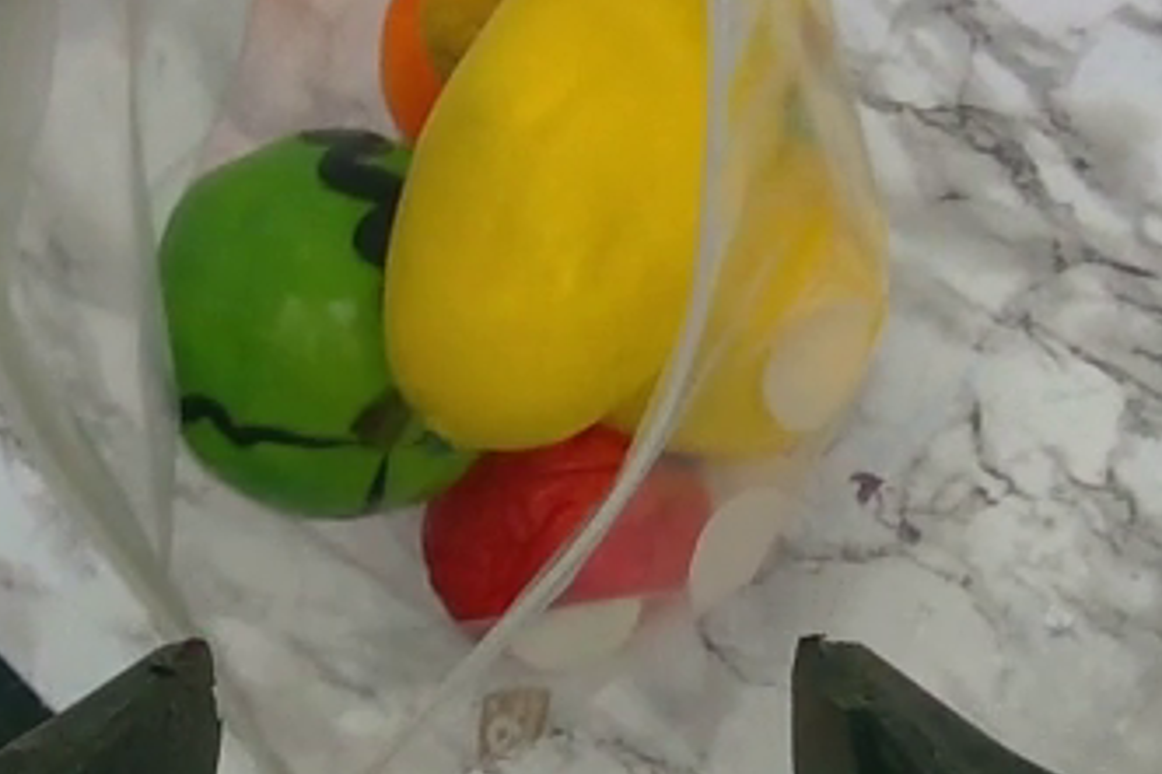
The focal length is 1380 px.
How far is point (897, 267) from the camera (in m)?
0.387
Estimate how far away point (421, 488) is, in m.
0.287
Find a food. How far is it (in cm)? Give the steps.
Position in the image: (299, 418)
Edge pixels: (262, 147), (338, 514)
Size in pixels = √((338 − 262)² + (514 − 147)²) = 375 px
Actual size ≈ 7.5 cm
Depth = focal length × actual size / size in pixels = 1380 × 7.5 / 375 = 27.6 cm
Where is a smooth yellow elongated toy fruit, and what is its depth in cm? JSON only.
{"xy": [547, 222], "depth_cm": 21.4}
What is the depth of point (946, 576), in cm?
37.6
